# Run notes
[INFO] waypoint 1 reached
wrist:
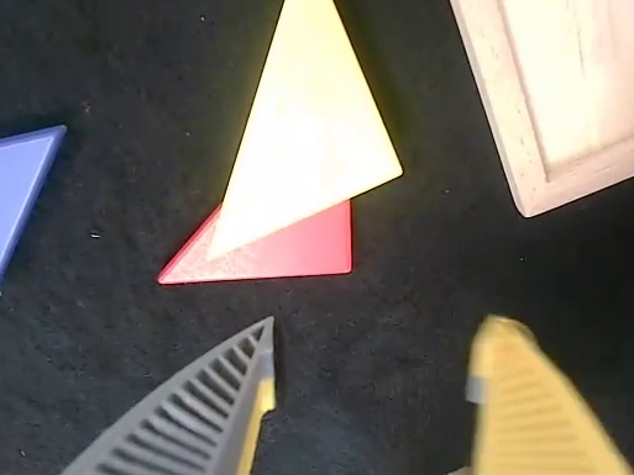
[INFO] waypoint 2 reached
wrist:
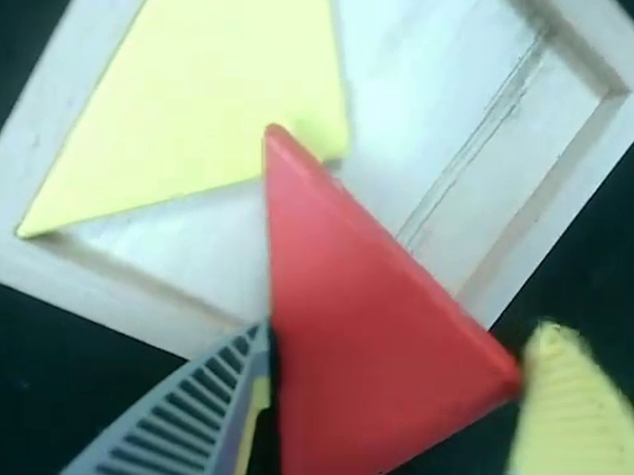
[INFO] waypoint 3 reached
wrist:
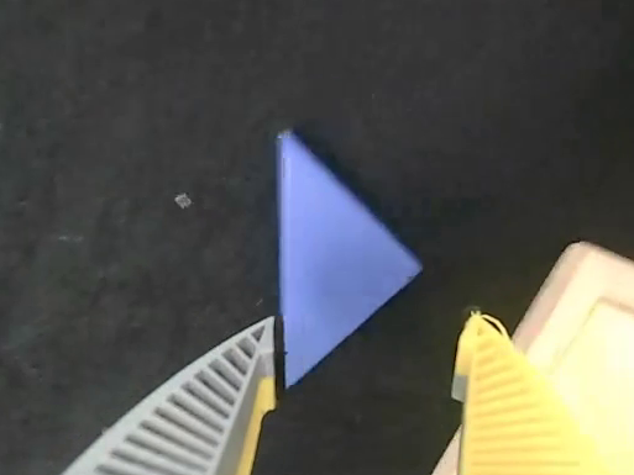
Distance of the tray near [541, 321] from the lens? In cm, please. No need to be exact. It's 14 cm away.
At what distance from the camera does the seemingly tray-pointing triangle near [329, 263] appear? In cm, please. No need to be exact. I'd estimate 14 cm.
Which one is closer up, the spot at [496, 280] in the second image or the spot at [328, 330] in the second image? the spot at [328, 330] in the second image
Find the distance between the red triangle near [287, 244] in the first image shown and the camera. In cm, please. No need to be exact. 19 cm.
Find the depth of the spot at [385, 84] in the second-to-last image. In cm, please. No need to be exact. The spot at [385, 84] in the second-to-last image sits about 13 cm away.
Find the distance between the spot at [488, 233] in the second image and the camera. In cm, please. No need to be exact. 15 cm or so.
